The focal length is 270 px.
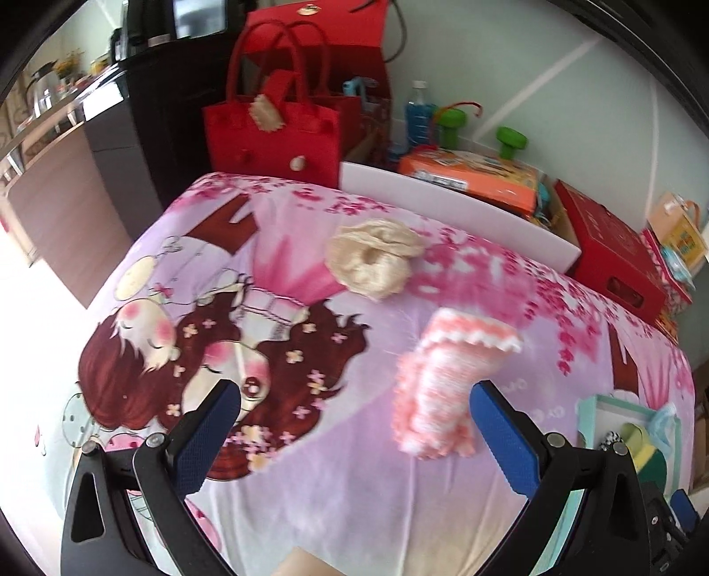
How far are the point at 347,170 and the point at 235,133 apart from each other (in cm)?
23.0

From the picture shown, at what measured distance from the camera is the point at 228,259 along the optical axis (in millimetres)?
279

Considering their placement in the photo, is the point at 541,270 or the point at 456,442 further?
the point at 541,270

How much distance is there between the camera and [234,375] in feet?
0.701

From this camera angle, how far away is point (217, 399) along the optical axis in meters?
0.088

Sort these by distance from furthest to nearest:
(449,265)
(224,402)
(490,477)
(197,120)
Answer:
1. (197,120)
2. (449,265)
3. (490,477)
4. (224,402)

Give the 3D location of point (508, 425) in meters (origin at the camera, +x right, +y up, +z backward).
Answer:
(0.052, -0.040, -0.074)

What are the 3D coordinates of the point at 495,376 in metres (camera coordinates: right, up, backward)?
(0.138, -0.070, -0.233)

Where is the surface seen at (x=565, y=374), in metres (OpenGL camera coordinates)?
(0.242, -0.079, -0.234)

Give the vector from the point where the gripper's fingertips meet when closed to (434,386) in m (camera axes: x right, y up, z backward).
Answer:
(0.054, -0.019, -0.039)

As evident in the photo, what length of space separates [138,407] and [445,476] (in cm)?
27.6

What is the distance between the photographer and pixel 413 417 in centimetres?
17.9

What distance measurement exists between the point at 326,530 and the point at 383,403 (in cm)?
11.5

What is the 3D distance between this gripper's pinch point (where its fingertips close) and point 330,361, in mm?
101

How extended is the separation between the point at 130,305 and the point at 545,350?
46.3cm

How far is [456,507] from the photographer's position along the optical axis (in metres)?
0.162

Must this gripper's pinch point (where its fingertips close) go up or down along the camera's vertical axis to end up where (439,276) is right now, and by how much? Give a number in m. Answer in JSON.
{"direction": "up", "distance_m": 0.067}

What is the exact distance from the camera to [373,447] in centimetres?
19.0

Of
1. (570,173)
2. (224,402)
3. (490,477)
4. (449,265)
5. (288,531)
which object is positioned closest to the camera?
(224,402)

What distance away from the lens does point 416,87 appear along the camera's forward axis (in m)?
0.428

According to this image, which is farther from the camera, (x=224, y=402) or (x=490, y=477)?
(x=490, y=477)

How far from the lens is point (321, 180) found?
0.410 meters

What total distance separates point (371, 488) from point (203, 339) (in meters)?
0.194

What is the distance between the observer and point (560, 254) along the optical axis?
331 mm

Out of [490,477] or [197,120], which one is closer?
[490,477]

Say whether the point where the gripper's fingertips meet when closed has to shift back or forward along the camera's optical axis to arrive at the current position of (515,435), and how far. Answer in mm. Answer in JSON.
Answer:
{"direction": "back", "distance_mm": 61}

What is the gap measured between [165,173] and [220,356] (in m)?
0.432
